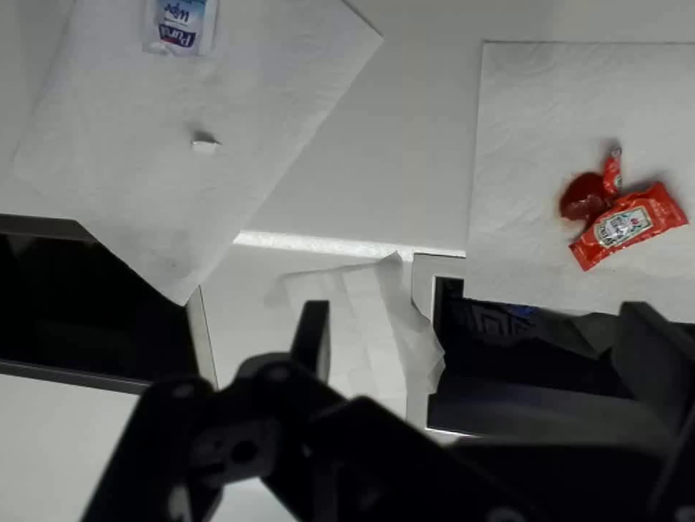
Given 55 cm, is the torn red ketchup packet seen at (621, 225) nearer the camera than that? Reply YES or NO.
YES
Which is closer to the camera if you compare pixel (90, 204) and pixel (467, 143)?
pixel (467, 143)
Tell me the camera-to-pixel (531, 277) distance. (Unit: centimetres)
38 cm
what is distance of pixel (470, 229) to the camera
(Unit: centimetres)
37 cm
